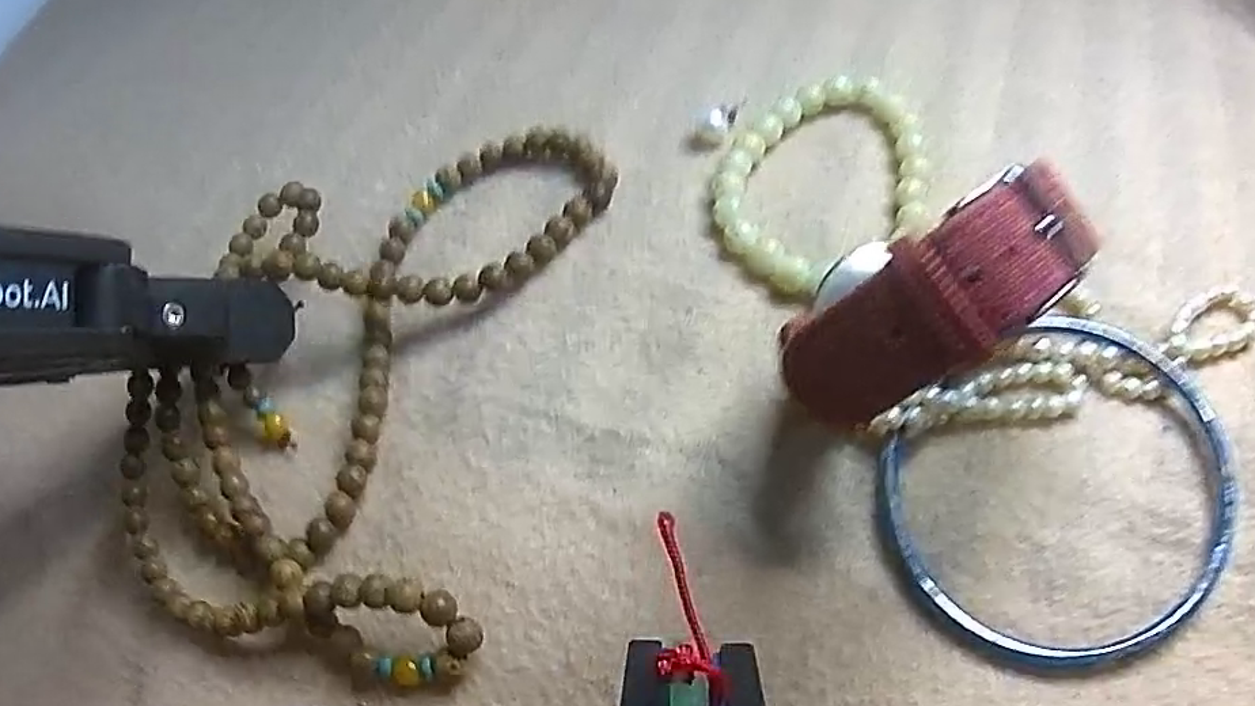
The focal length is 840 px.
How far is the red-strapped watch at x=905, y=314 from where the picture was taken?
Approx. 4.5 inches

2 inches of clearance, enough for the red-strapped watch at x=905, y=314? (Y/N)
Y

